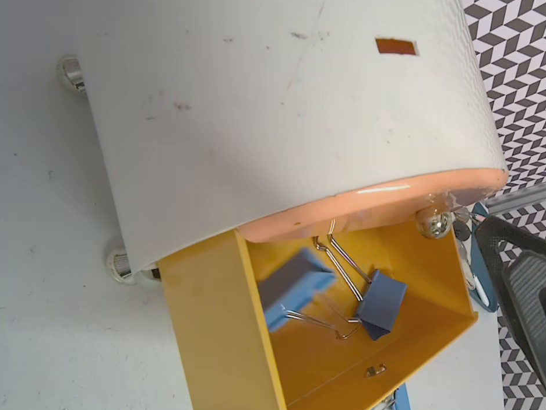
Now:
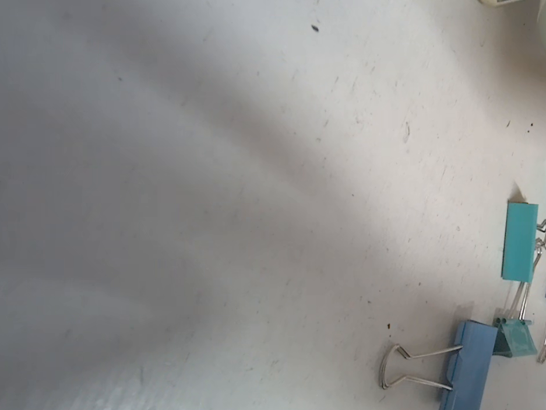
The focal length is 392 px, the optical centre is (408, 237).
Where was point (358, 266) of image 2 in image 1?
out of view
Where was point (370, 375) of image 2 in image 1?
out of view
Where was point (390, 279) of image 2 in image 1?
out of view
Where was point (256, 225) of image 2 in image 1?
out of view
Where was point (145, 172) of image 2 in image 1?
out of view
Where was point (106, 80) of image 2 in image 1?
out of view
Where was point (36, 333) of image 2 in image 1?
out of view
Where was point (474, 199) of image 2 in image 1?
[185, 405]
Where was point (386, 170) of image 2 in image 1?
out of view
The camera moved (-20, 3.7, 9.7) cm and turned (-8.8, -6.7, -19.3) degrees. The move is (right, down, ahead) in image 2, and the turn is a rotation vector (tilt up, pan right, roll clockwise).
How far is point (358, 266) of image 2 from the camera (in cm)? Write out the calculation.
Same point in image 1: out of view, so can't triangulate
Depth ≈ 16.8 cm
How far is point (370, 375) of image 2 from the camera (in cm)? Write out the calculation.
Same point in image 1: out of view, so can't triangulate
Depth ≈ 18.3 cm
